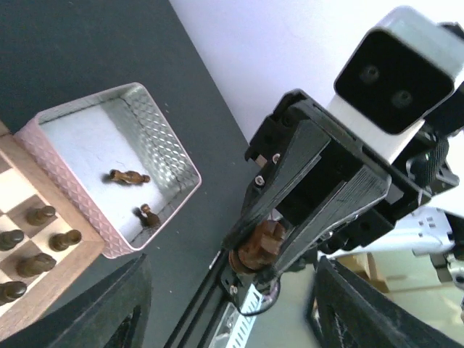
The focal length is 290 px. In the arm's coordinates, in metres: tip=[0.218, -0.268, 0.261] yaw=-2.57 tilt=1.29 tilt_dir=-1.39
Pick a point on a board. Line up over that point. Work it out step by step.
Board: pixel (26, 188)
Going straight down, the gripper lands: left of the image
Gap right in the image ≈ -0.024 m, after correcting for the viewing angle (in raw pixels, the point is right of the landing spot)
Gap up in the image ≈ 0.112 m
Image right, in the arm's axes = (cos(yaw), sin(yaw)) = (cos(-2.57), sin(-2.57)) = (-0.841, -0.541)
Image up, in the arm's axes = (-sin(yaw), cos(yaw)) = (0.541, -0.841)
Move = gap right × image right + gap up × image up = -0.024 × (-0.841, -0.541) + 0.112 × (0.541, -0.841) = (0.081, -0.081) m
New position = tip + move = (0.218, -0.268) + (0.081, -0.081) = (0.299, -0.349) m
Length of the move = √(0.081² + (-0.081)²) = 0.115 m
Already lined up (within 0.02 m)? 0.115 ≥ 0.02, so no
